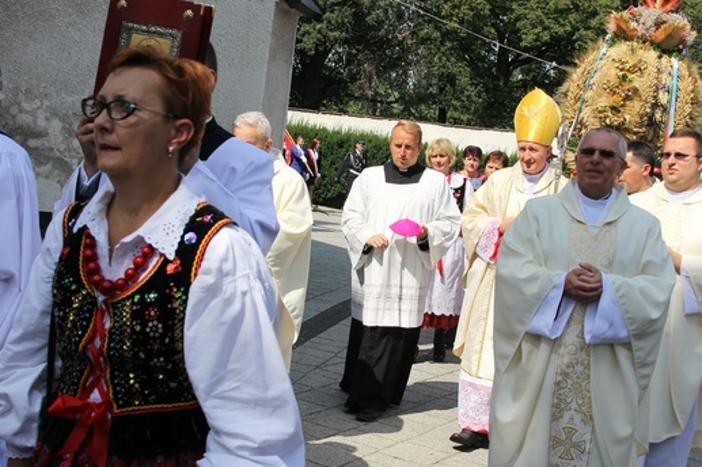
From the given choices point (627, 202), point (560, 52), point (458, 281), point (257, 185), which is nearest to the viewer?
point (257, 185)

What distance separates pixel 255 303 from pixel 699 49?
58.5m

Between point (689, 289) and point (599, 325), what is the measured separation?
5.68ft

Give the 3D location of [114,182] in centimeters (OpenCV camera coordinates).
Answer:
(-54, -12, 238)

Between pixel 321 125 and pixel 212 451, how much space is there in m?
30.8

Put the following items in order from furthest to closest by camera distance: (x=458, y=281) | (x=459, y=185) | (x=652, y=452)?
(x=459, y=185), (x=458, y=281), (x=652, y=452)

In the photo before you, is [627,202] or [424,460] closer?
[627,202]

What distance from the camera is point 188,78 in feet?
7.80

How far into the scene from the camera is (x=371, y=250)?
7822 millimetres

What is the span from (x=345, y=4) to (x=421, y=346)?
37.6 meters

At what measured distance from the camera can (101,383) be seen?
2.36 metres

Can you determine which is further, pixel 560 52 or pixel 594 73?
pixel 560 52

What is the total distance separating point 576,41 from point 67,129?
39045 mm

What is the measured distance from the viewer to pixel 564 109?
23.5 feet

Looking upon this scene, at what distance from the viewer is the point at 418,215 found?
25.9ft

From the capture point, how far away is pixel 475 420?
6.73 m

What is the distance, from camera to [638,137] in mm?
7153

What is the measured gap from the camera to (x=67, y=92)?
8.20 meters

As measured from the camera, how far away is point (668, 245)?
239 inches

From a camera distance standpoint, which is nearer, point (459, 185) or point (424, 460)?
point (424, 460)

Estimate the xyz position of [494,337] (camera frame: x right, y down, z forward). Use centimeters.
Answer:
(66, 48, 466)

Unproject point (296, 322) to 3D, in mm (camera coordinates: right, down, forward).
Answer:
(-353, 580, 6671)

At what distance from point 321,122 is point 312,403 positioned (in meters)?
26.1
